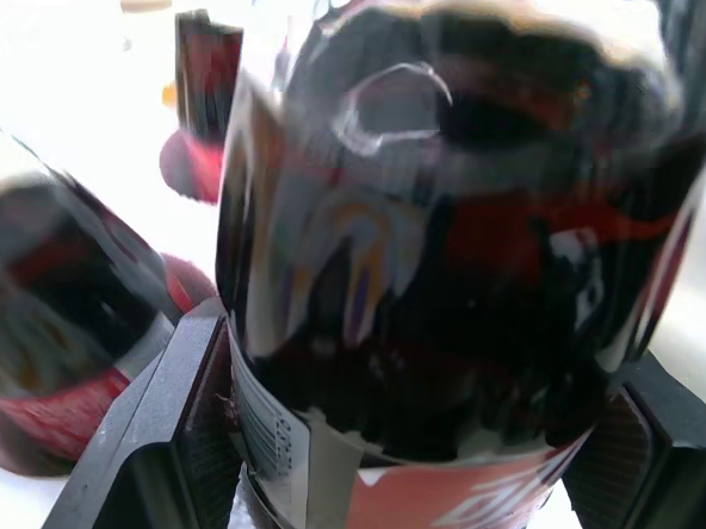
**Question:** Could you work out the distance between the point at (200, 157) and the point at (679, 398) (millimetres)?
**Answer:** They're about 145 millimetres apart.

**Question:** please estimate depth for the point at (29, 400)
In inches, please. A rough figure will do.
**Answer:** I'd say 4 inches.

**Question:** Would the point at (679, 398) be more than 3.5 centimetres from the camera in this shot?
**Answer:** Yep.

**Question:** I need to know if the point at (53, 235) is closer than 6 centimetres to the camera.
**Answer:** Nope.

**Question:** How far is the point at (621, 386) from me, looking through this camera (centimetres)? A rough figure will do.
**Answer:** The point at (621, 386) sits about 7 centimetres away.

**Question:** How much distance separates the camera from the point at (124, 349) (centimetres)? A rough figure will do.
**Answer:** Maybe 10 centimetres.

